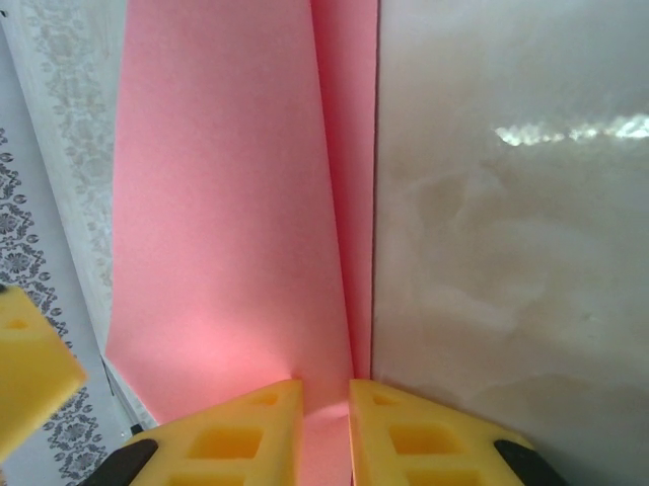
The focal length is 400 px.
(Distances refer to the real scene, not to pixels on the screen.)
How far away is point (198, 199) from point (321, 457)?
0.07 metres

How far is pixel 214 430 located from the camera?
70mm

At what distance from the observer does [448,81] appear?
0.06m

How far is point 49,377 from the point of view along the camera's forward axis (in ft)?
0.28

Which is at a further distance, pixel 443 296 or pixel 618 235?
pixel 443 296

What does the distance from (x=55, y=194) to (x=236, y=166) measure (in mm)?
580

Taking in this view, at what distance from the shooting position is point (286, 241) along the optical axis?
0.09 m

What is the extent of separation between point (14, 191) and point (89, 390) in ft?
1.09

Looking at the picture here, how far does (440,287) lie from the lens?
7.2cm

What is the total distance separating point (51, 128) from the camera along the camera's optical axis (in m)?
0.41

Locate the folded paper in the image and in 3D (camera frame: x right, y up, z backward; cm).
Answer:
[223, 203], at (-2.3, 1.0, -8.9)

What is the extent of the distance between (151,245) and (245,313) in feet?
0.10

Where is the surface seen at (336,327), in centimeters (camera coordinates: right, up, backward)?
(0.3, -1.8, -9.0)

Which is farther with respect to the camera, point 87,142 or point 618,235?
point 87,142

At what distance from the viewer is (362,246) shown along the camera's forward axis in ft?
0.27

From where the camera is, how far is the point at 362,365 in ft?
0.30

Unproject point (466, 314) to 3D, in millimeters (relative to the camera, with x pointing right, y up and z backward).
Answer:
(25, -12, -69)

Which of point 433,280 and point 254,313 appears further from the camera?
point 254,313
